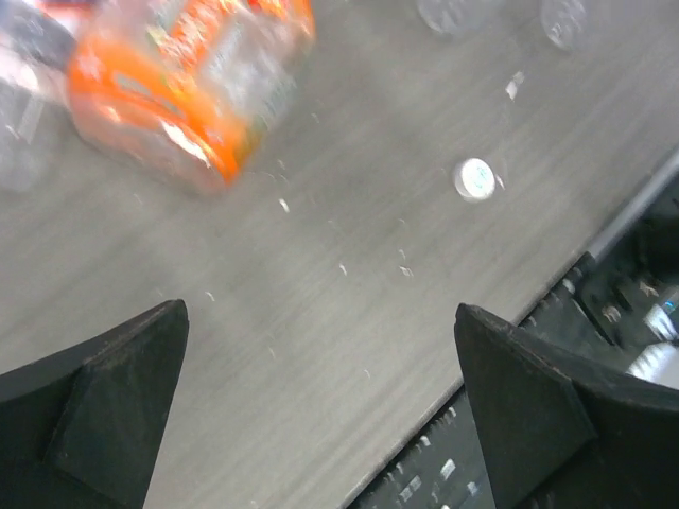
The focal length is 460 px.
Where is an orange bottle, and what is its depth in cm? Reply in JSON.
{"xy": [183, 71], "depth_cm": 25.1}
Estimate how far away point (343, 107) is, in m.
0.344
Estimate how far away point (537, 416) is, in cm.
9.3
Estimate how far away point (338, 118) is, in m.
0.343
